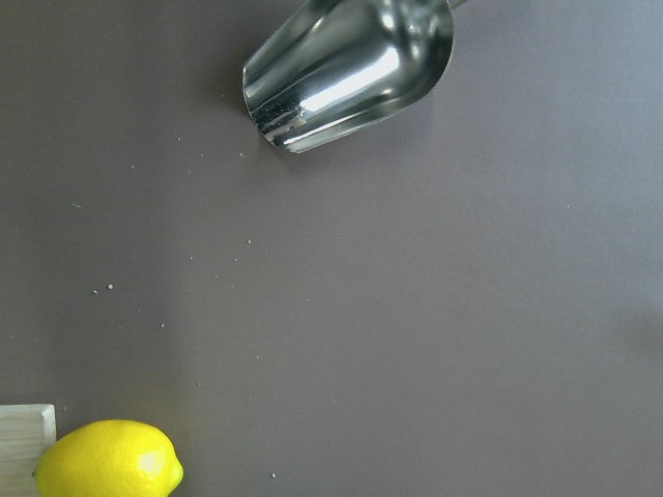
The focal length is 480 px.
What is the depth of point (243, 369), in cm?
35.9
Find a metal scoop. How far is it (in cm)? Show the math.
Location: (346, 62)
Endpoints: (245, 101), (450, 17)
Apparent span = √((450 - 245)² + (101 - 17)²) = 222 px
True span ≈ 14.8 cm
Depth = focal length × true span / apparent span = 480 × 14.8 / 222 = 32.0 cm
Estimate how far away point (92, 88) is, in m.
0.329
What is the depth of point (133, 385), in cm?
35.0
